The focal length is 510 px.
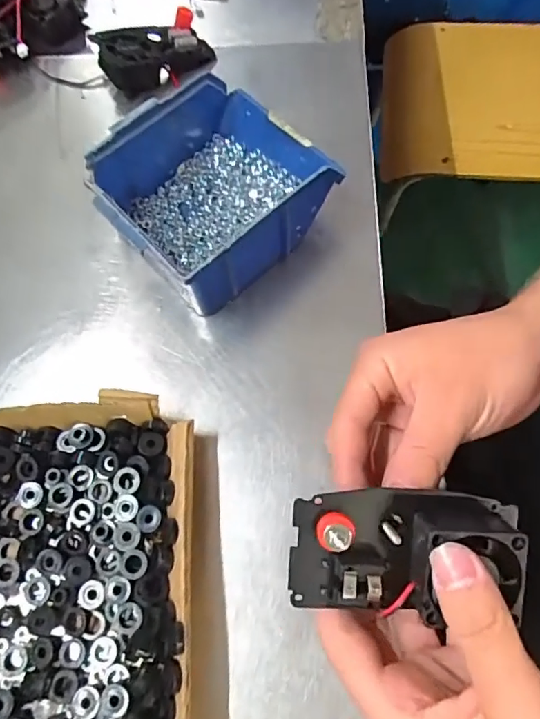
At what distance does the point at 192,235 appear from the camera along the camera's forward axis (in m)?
0.38

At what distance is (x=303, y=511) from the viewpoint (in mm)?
217

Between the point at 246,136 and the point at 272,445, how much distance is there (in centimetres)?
23.2

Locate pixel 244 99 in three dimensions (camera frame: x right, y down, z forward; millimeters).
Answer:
(-19, -193, 376)

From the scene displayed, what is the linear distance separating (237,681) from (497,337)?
0.739 ft

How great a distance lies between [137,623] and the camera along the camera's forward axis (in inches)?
10.95

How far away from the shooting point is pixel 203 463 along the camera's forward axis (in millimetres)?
326

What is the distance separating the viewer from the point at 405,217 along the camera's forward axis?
51.04 inches

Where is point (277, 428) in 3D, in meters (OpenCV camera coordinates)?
(0.005, 0.044, 0.322)

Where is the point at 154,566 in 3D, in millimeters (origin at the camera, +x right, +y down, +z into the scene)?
(-65, 115, 283)

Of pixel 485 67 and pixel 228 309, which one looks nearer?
pixel 228 309

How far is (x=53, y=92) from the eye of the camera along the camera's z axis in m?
0.45

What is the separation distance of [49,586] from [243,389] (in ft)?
0.53

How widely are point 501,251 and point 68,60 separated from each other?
1.17 m

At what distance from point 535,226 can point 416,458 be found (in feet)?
4.05

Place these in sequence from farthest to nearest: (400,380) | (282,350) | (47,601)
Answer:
(282,350)
(47,601)
(400,380)

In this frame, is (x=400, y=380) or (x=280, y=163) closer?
(x=400, y=380)

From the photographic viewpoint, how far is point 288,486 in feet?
1.02

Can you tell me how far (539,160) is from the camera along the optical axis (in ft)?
2.64

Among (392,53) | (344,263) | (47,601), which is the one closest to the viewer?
(47,601)

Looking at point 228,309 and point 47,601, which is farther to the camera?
point 228,309

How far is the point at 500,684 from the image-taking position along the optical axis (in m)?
0.17

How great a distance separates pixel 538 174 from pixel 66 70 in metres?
0.69
